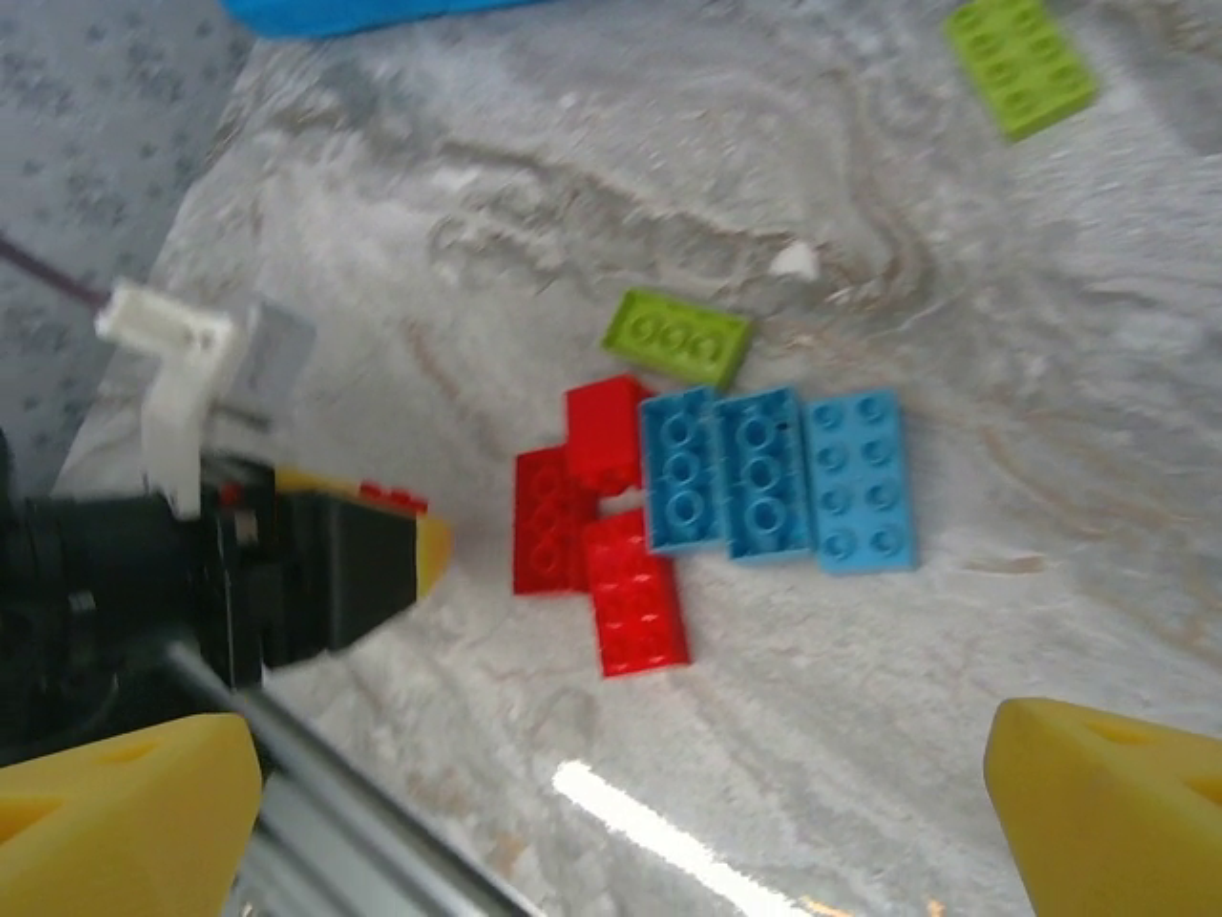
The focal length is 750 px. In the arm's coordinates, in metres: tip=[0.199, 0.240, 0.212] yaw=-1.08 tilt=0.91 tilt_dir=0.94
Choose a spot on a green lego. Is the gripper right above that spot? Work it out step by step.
Green lego: at (1028, 75)
Where the gripper would land: (903, 727)
Gap right in the picture ≈ 0.082 m
Gap up in the picture ≈ 0.230 m
Picture right, in the arm's axes = (cos(yaw), sin(yaw)) = (cos(-1.08), sin(-1.08)) = (0.471, -0.882)
Picture up, in the arm's axes = (-sin(yaw), cos(yaw)) = (0.882, 0.471)
Move = gap right × picture right + gap up × picture up = 0.082 × (0.471, -0.882) + 0.230 × (0.882, 0.471) = (0.241, 0.036) m
Goal = tip + move = (0.199, 0.240) + (0.241, 0.036) = (0.440, 0.276) m
Length of the move = √(0.241² + 0.036²) = 0.244 m
Lined up (within 0.02 m)? 0.244 ≥ 0.02, so no
